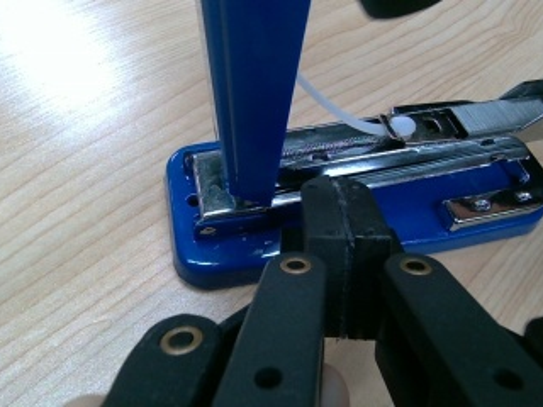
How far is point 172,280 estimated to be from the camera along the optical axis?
11.2 cm

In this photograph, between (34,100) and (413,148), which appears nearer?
(413,148)

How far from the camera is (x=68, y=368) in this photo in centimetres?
9.7

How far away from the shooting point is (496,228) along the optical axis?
120mm

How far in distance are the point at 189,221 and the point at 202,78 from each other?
0.268 feet

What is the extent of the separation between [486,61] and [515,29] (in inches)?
1.95

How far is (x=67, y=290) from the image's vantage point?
0.108 metres

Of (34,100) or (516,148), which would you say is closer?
(516,148)

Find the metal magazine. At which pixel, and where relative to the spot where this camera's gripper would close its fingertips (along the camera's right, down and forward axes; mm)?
[481,119], offset (50, -29, 2)

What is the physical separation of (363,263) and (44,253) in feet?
0.324

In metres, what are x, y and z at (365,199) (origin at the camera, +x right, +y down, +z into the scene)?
(0.020, -0.001, 0.076)

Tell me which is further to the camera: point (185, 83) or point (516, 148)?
point (185, 83)

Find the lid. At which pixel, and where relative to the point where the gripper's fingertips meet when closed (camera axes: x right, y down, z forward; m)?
[253, 87], offset (-0.020, -0.022, -0.046)

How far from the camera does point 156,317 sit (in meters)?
0.106

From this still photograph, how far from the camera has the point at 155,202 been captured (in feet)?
0.415

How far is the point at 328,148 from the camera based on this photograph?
10.7cm

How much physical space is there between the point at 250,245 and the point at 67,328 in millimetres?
54

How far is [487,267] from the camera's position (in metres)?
0.122

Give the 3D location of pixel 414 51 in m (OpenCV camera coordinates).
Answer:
(0.077, -0.081, 0.192)
